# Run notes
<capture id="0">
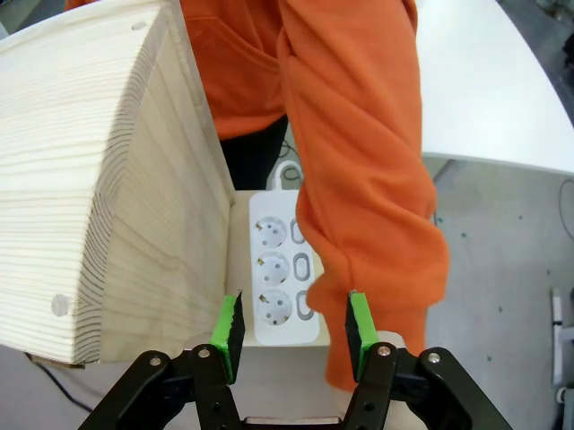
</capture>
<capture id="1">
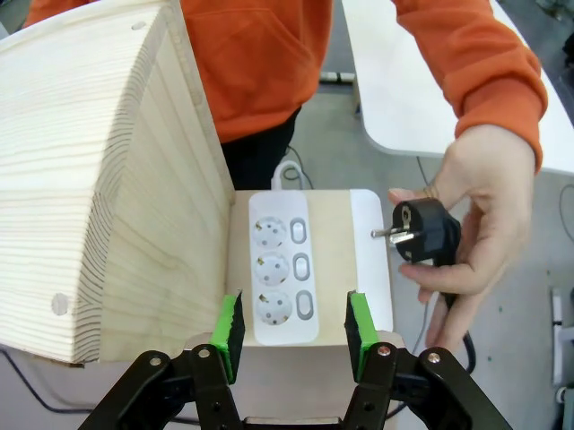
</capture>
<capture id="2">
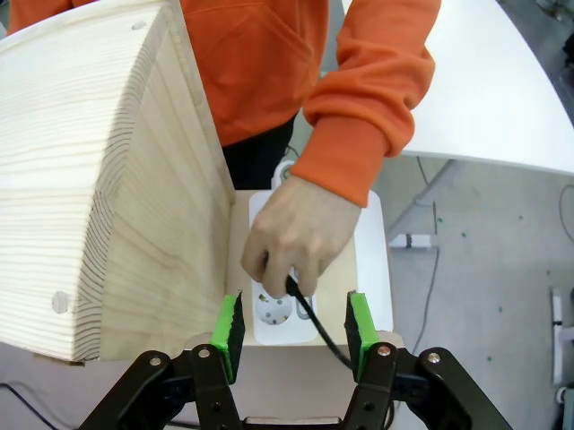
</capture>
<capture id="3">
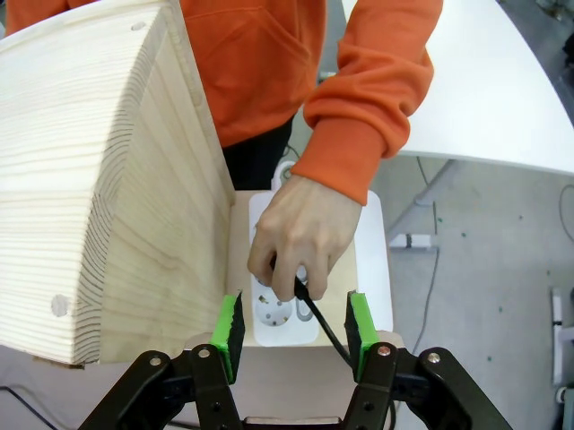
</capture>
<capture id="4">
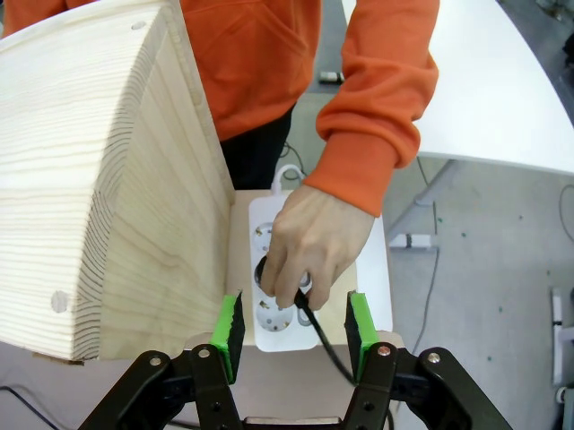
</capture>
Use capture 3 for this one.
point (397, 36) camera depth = 267 mm
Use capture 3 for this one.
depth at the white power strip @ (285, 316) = 333 mm
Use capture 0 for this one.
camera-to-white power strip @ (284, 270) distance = 353 mm
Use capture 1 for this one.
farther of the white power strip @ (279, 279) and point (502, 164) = The white power strip @ (279, 279)
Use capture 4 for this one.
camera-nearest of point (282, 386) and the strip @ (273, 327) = The strip @ (273, 327)
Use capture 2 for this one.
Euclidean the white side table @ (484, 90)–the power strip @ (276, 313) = 667 mm
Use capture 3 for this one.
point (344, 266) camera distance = 392 mm
